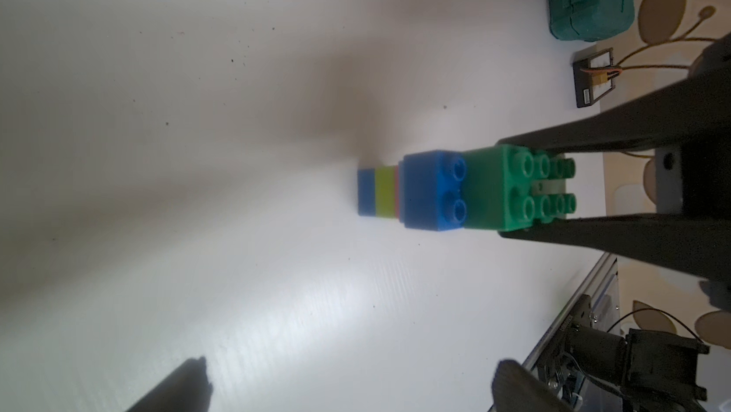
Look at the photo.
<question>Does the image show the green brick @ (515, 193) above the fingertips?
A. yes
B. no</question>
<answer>A</answer>
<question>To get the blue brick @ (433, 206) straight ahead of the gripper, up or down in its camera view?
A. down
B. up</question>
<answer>B</answer>
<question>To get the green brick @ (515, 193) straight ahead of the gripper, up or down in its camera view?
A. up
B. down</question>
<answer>A</answer>
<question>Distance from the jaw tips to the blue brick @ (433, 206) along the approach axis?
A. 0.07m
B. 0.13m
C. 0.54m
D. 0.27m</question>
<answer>A</answer>
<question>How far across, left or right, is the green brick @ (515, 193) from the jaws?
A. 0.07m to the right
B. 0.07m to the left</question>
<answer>A</answer>
